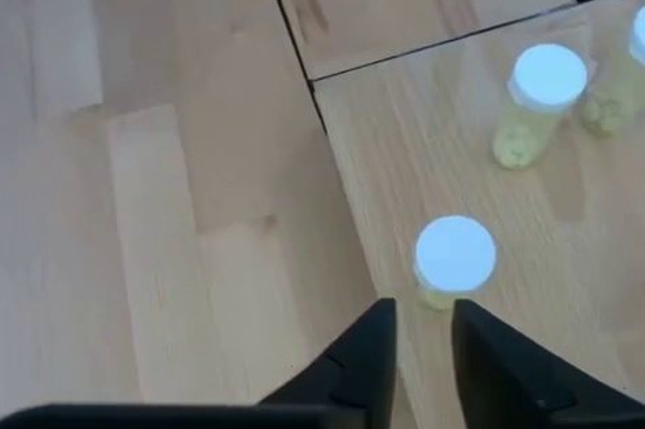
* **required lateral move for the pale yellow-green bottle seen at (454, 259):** right
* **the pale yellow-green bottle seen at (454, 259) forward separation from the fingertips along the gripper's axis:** 0.040 metres
